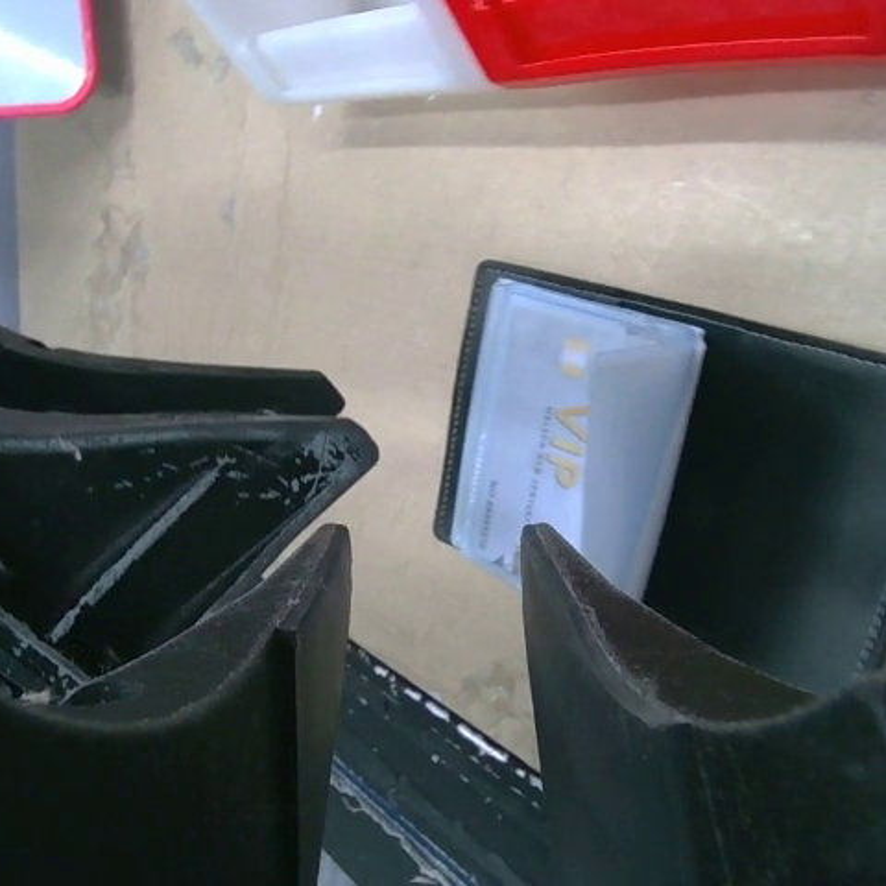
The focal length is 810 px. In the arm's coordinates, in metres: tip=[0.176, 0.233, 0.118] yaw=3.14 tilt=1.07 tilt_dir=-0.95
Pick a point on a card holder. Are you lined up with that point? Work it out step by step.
Card holder: pixel (805, 484)
Spot straight below the gripper: (714, 485)
Gap right in the picture ≈ 0.025 m
Gap up in the picture ≈ 0.003 m
Picture right, in the arm's axes = (cos(yaw), sin(yaw)) = (cos(3.14), sin(3.14)) = (-1.000, 0.002)
Picture up, in the arm's axes = (-sin(yaw), cos(yaw)) = (-0.002, -1.000)
Move = gap right · picture right + gap up · picture up = 0.025 · (-1.000, 0.002) + 0.003 · (-0.002, -1.000) = (-0.025, -0.003) m
Goal = tip + move = (0.176, 0.233) + (-0.025, -0.003) = (0.151, 0.230) m
Length of the move = √((-0.025)² + (-0.003)²) = 0.025 m
Lined up (within 0.02 m)? 0.025 ≥ 0.02, so no
